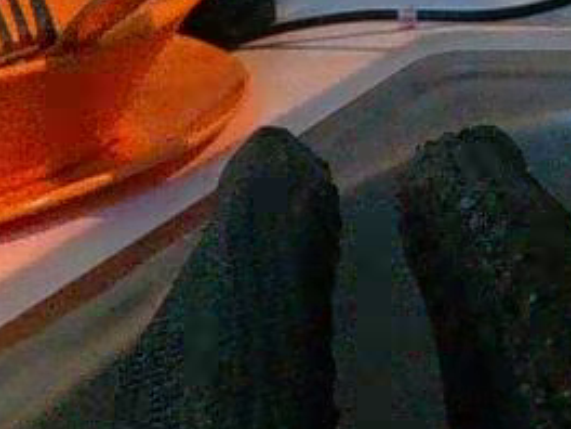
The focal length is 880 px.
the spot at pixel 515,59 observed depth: 14.2 inches
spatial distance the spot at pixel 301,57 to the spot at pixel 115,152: 4.9 inches
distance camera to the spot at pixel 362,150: 12.7 inches
